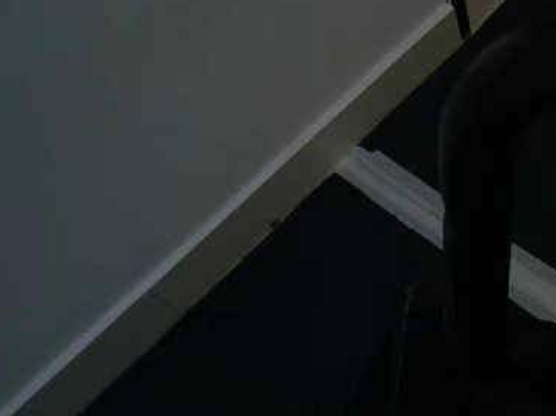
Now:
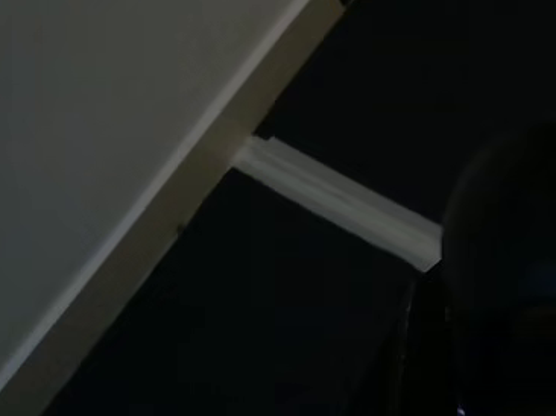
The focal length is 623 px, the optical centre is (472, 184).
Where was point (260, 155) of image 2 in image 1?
[363, 165]
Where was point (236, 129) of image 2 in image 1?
[343, 139]
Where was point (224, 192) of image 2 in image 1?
[322, 194]
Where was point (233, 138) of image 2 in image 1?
[339, 147]
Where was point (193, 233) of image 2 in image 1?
[287, 230]
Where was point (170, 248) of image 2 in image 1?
[263, 241]
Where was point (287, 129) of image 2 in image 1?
[392, 145]
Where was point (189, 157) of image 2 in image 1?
[298, 154]
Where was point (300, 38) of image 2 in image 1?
[417, 62]
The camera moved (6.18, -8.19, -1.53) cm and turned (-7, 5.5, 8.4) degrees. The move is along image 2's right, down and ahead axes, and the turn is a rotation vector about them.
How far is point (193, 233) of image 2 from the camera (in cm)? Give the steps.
Match in image 1: (287, 230)
Lens distortion: small
Corrected for the turn = (287, 230) rotated by (7, -5.5, -8.4) degrees = (224, 186)
Shift in y = 186 - 233 = -47 px
Pixels from centre = 186 - 184 = 2 px
Depth = (focal length * move down - pixels from centre * move ahead) / shift = (623 * (-8.19) - 2 * (-1.53)) / (-47) = (-5102.37 - (-3.06)) / (-47) = -5099.31 / (-47) = 108.5 cm
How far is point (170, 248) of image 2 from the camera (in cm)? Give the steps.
Match in image 1: (263, 241)
Lens distortion: small
Corrected for the turn = (263, 241) rotated by (7, -5.5, -8.4) degrees = (201, 201)
Shift in y = 201 - 248 = -47 px
Pixels from centre = 201 - 184 = 17 px
Depth = (focal length * move down - pixels from centre * move ahead) / shift = (623 * (-8.19) - 17 * (-1.53)) / (-47) = (-5102.37 - (-26.01)) / (-47) = -5076.36 / (-47) = 108.0 cm
